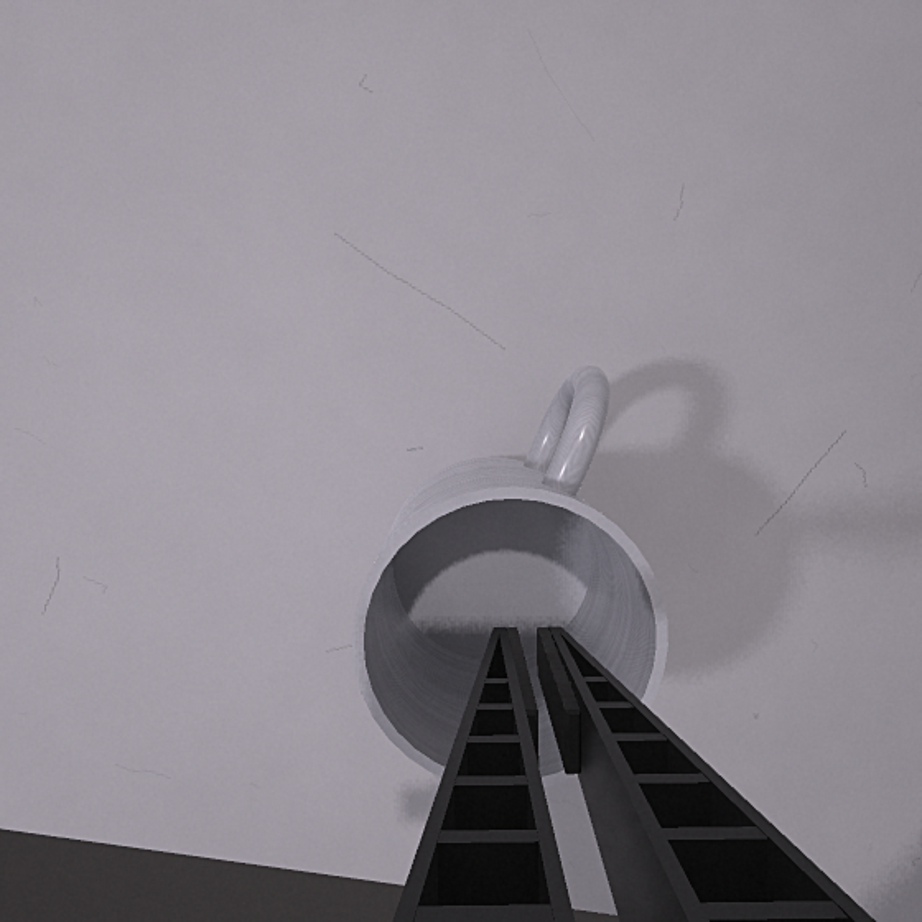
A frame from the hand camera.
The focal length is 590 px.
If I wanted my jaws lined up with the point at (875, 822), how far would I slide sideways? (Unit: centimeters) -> 15.5 cm to the right
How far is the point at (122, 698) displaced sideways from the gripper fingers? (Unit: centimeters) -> 14.5 cm to the left
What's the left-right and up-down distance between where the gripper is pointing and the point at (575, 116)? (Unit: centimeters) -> 2.7 cm to the right and 15.1 cm up
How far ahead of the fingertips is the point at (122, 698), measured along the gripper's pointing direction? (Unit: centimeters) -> Approximately 10.9 cm
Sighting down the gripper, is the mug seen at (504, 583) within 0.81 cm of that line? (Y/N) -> N
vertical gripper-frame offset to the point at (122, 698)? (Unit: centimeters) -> 6.5 cm down
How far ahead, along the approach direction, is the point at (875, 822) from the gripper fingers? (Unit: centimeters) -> Approximately 11.4 cm
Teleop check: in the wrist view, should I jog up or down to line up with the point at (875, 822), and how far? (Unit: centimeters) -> 12.0 cm down
